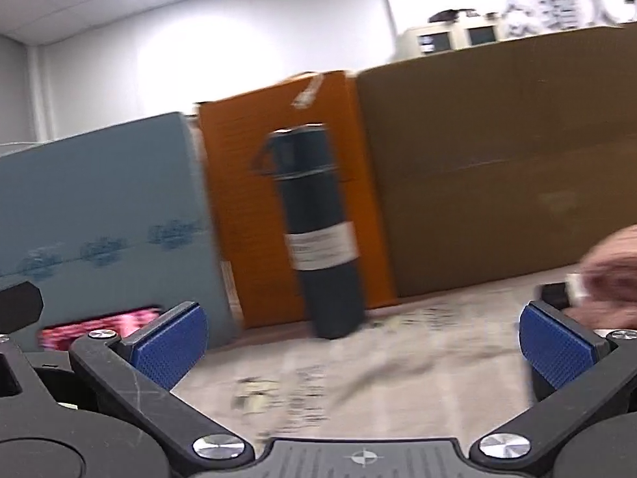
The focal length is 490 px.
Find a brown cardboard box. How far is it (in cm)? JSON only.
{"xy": [527, 160], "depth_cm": 54.4}
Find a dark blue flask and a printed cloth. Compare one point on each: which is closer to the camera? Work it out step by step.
Dark blue flask: pixel (322, 239), depth ~ 48.5 cm
Printed cloth: pixel (377, 382), depth ~ 32.6 cm
Comparison: 32.6 < 48.5
Closer: printed cloth
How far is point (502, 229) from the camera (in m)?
0.557
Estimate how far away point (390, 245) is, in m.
0.576
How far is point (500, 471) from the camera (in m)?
0.052
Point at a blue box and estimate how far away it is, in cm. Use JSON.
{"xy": [46, 225], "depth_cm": 47.0}
